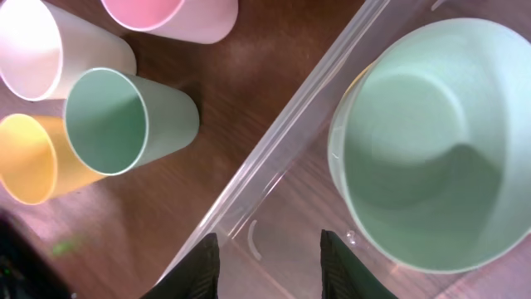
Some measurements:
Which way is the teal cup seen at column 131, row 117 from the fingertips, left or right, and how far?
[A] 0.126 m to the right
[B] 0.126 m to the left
[B] 0.126 m to the left
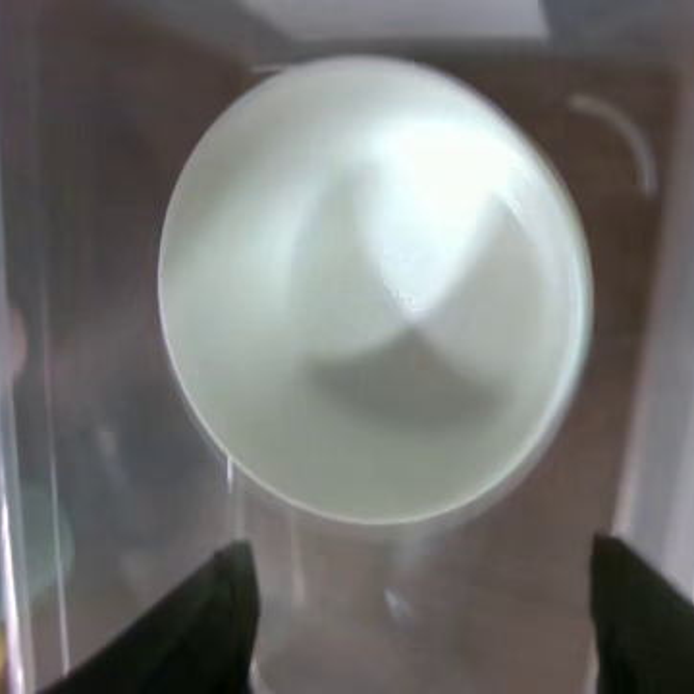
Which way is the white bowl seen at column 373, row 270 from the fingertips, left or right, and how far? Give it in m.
0.012 m to the left
